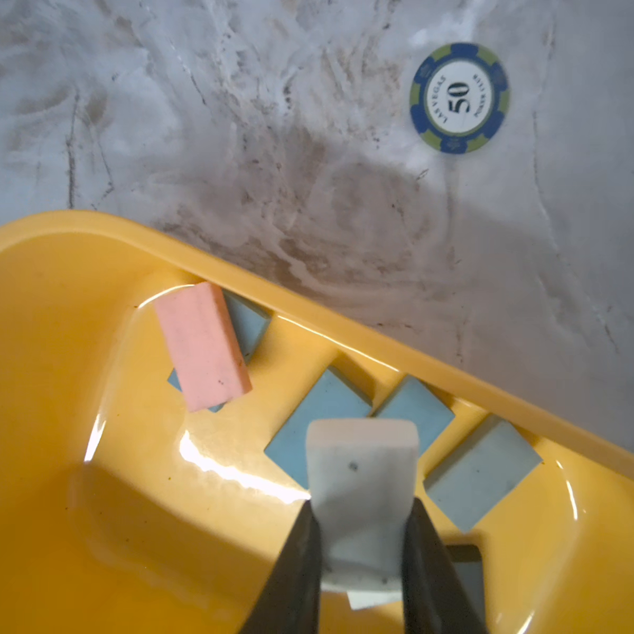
Before I do anything, I need to know how wide the pink eraser near column 196, row 324 is. [inches] A rough figure will do. Return JSON.

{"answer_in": 1}

